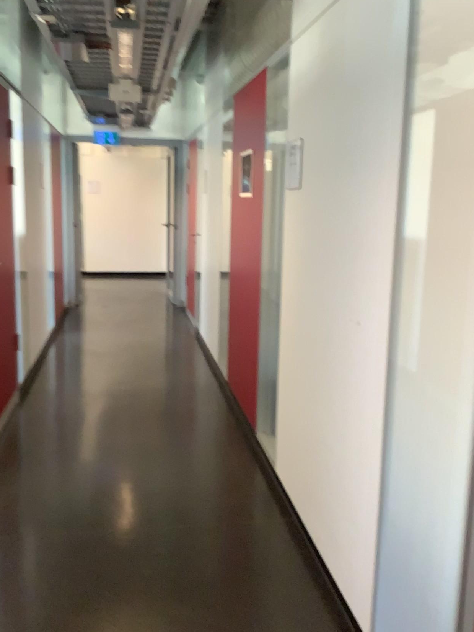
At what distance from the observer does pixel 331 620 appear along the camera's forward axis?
2.19 metres

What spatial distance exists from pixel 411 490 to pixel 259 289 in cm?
194

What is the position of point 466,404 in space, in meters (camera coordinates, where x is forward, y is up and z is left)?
(1.37, -0.19, -0.50)

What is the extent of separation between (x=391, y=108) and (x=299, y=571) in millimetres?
1757

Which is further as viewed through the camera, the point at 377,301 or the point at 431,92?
the point at 377,301

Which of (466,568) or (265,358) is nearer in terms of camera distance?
(466,568)

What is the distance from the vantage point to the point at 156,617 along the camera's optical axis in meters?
2.17

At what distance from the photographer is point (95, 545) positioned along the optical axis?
2.58 meters

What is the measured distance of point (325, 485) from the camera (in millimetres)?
2357

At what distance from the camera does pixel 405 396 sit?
170 cm

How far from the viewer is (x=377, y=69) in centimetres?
181

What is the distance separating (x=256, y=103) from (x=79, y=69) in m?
1.38

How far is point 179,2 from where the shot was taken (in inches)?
112

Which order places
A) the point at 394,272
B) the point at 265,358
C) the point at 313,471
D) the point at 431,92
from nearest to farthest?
the point at 431,92 < the point at 394,272 < the point at 313,471 < the point at 265,358

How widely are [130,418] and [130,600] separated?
5.96 ft

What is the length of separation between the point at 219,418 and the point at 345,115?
96.2 inches

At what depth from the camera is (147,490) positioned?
10.0 ft

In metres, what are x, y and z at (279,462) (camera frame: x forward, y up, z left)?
(3.08, -0.72, -0.21)

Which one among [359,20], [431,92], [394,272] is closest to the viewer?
[431,92]

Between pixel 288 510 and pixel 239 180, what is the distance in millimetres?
2161

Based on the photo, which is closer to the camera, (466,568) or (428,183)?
(466,568)

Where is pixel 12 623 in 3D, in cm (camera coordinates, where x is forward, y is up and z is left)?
(211, -104, 76)

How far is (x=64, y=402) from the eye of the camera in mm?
4270
